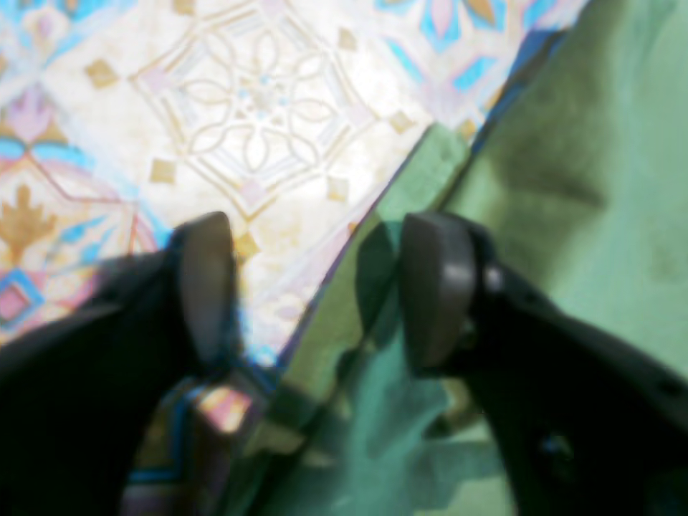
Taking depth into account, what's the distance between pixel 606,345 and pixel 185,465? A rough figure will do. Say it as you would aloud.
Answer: one hundred five millimetres
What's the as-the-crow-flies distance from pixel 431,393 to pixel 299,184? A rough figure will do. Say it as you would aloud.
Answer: seventy millimetres
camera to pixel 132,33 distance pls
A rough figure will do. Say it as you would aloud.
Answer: one hundred seven millimetres
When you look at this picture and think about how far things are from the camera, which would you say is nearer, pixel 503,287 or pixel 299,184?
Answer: pixel 503,287
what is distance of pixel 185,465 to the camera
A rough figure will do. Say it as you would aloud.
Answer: one hundred six millimetres
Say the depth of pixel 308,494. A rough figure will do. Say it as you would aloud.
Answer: one hundred ten millimetres
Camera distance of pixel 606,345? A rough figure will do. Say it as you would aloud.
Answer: sixty-five millimetres
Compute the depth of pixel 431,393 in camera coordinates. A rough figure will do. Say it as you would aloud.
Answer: one hundred six millimetres
